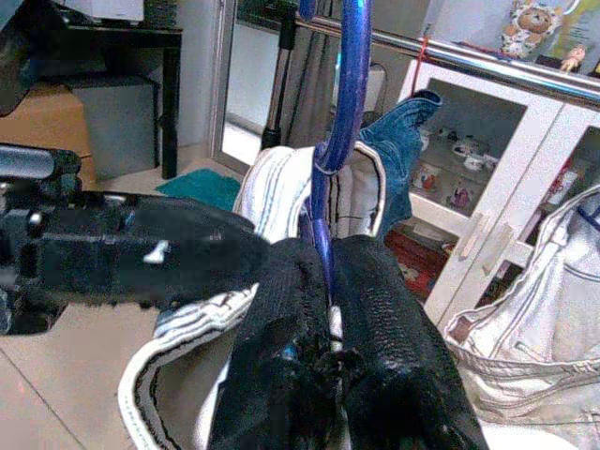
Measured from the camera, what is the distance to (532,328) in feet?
1.45

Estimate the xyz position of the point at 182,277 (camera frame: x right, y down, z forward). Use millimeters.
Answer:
(-34, 17, 112)

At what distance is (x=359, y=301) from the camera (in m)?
0.07

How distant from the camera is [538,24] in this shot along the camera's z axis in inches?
38.17

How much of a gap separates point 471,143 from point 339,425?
3.267ft

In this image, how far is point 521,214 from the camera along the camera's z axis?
85.9cm

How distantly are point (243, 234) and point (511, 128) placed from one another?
3.023ft

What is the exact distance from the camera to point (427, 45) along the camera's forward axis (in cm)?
39.6

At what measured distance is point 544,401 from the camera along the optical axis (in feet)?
1.33

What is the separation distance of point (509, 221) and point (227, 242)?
36.02 inches

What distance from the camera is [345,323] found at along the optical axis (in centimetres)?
6.6

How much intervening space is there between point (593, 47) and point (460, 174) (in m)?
0.41

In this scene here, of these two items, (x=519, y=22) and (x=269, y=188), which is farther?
(x=519, y=22)

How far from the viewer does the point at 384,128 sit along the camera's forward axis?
1.336ft

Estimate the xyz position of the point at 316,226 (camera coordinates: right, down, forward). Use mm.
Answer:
(5, 2, 105)

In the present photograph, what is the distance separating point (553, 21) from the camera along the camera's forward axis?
94.9 centimetres

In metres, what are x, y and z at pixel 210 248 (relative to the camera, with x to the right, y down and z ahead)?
(-0.026, 0.009, 0.113)

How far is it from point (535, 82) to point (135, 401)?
40.0 cm

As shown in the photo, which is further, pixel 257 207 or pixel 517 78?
pixel 517 78

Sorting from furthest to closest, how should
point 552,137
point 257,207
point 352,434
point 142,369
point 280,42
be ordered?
point 552,137 > point 280,42 > point 257,207 > point 142,369 > point 352,434

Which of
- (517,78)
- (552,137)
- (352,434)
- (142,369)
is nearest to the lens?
(352,434)

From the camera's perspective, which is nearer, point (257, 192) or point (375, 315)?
point (375, 315)
